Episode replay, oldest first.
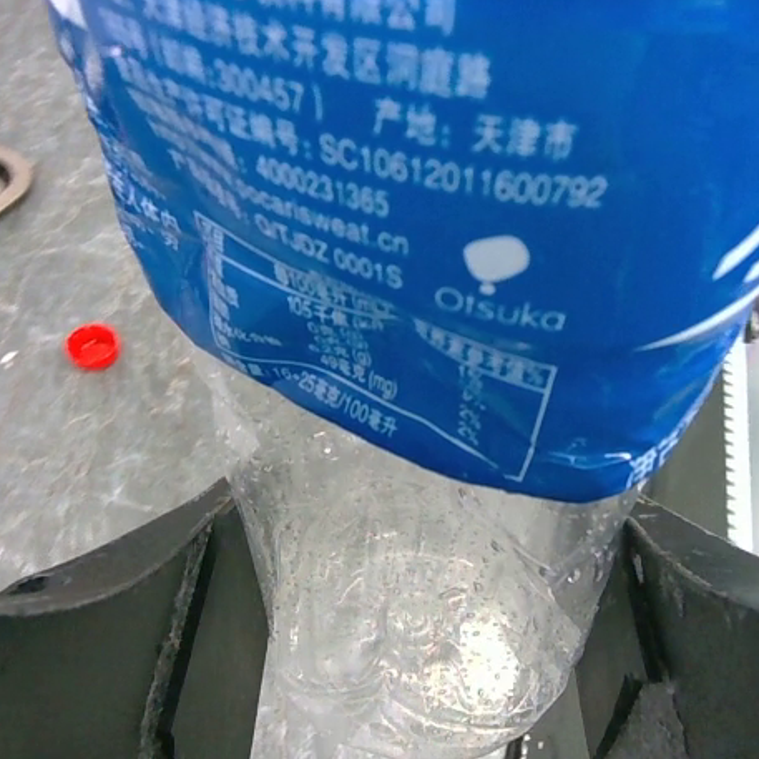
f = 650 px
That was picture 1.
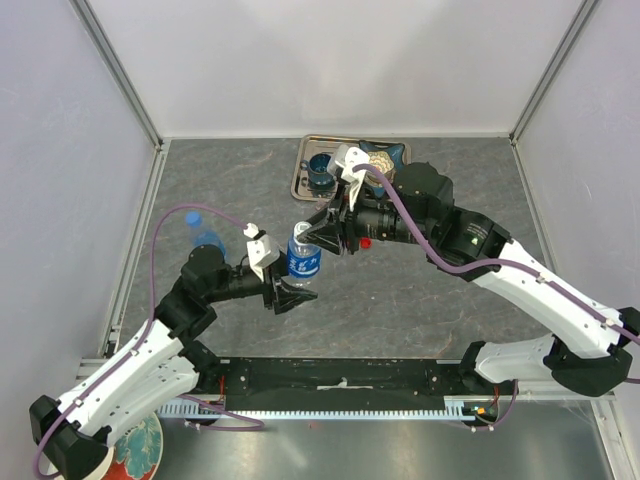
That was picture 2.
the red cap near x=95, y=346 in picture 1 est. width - 3.3 cm
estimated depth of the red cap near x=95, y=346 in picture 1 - 41.3 cm
